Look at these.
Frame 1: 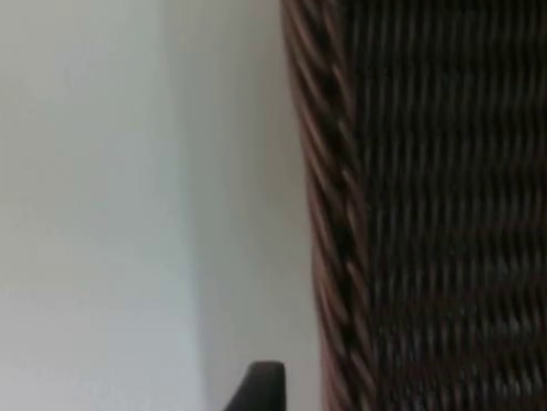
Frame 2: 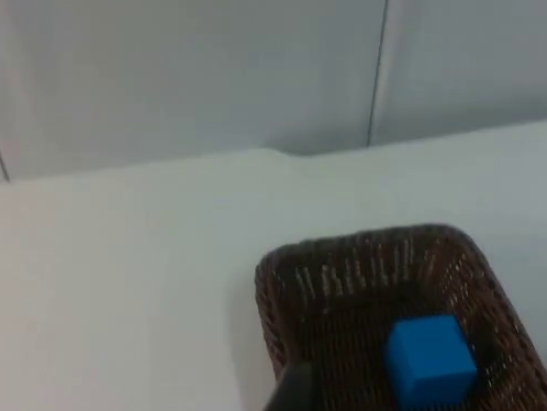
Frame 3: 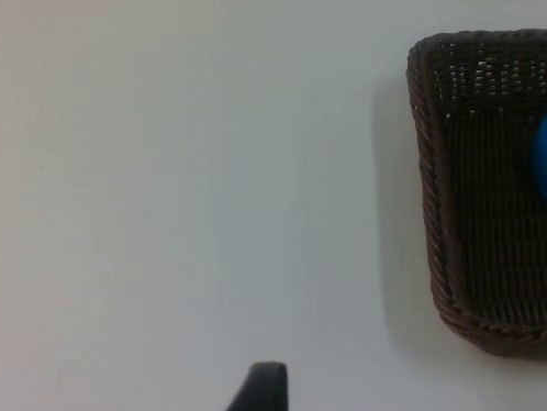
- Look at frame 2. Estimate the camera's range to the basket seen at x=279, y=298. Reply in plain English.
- It's roughly 0.554 metres from the lens.
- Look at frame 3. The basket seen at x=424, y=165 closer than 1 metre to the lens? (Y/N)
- Y.
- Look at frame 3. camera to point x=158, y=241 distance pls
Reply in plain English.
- It's roughly 0.514 metres from the lens.
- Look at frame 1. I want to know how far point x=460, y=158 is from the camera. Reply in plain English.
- Point x=460, y=158 sits about 0.256 metres away.
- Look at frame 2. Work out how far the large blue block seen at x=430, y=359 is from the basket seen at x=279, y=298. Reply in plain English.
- That's roughly 0.132 metres.
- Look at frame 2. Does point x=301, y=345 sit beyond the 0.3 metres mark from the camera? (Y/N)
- Y.
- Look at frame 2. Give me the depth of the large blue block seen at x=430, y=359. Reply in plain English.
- I'd say 0.491 metres.
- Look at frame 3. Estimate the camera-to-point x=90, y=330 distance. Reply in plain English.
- 0.466 metres.
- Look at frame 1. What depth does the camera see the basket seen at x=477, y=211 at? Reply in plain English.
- The camera is 0.257 metres from the basket seen at x=477, y=211.
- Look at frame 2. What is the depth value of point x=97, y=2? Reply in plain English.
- 0.607 metres, roughly.
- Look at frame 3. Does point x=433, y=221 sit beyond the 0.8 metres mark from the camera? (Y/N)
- N.
